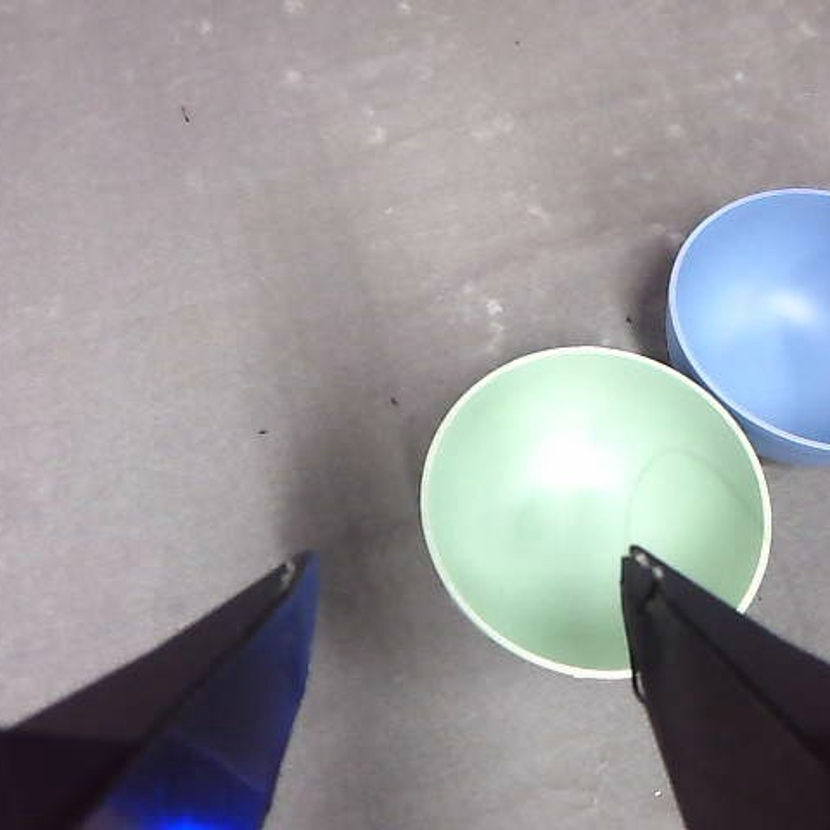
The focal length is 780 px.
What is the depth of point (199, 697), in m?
0.086
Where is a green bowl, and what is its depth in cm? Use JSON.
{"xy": [580, 453], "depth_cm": 40.8}
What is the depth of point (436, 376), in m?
0.448
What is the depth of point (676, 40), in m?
0.562
